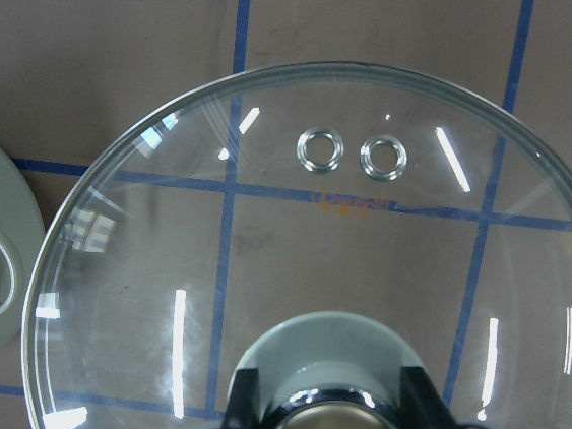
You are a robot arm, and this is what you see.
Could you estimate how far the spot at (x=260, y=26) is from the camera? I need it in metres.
0.403 m.

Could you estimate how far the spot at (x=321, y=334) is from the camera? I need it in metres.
0.150 m.

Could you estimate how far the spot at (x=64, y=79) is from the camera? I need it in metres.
0.421 m.

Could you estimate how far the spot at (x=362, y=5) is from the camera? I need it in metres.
0.396 m.

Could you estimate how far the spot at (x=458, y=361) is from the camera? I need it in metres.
0.446 m.

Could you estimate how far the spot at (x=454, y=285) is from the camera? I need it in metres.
0.438 m.

